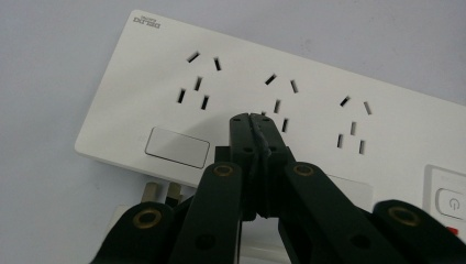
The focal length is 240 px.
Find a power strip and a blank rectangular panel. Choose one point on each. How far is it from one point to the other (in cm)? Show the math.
Power strip: at (307, 88), depth ≈ 13.4 cm
Blank rectangular panel: at (177, 147), depth ≈ 11.9 cm
Offset in the image plane ≈ 7.6 cm
Depth offset = 13.4 − 11.9 = 1.5 cm
Straight-line distance = √(offset in the image plane² + depth offset²) = √(7.6² + 1.5²) = 7.7 cm
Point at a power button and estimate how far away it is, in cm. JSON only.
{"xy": [452, 202], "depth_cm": 12.5}
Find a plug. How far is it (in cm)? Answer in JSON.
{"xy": [150, 193], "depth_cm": 12.9}
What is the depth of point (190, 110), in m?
0.12
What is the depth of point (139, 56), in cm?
12.8
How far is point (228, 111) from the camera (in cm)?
12.6
